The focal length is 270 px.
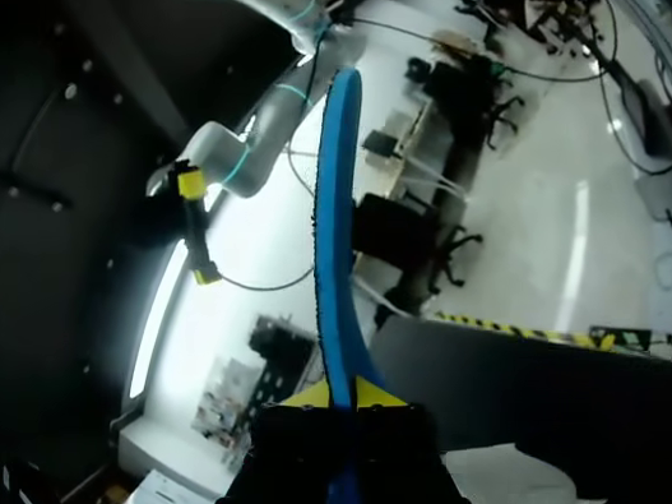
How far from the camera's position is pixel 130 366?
7.190ft

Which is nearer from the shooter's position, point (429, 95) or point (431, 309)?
point (431, 309)

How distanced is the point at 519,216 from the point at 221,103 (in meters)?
3.531

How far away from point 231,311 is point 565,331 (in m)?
2.992

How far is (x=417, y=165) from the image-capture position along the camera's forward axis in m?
2.710

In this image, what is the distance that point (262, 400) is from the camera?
2.333 metres

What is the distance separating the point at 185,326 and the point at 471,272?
3.079 m

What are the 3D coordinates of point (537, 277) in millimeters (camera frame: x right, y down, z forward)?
(1016, 105, 1082)

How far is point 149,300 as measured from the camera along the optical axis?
2.311 m

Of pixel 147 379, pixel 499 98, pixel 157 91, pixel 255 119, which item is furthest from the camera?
pixel 147 379

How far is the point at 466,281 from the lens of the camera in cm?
180.2

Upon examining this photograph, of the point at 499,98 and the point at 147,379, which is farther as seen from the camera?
the point at 147,379

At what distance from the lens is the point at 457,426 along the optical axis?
22.5 centimetres

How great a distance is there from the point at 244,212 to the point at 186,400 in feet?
8.129

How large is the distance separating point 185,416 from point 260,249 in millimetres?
2430

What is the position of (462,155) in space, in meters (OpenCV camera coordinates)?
(1.619, -1.301, 3.087)

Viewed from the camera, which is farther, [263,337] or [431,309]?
[263,337]

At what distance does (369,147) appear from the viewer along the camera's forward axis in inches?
113.25

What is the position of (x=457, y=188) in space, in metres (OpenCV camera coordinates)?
(1.243, -0.685, 2.548)

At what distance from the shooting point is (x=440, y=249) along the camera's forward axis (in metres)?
2.115

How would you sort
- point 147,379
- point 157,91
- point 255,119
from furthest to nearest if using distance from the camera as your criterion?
point 147,379 → point 157,91 → point 255,119

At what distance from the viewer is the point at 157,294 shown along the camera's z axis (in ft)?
7.652

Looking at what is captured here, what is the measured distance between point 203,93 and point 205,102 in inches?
5.93
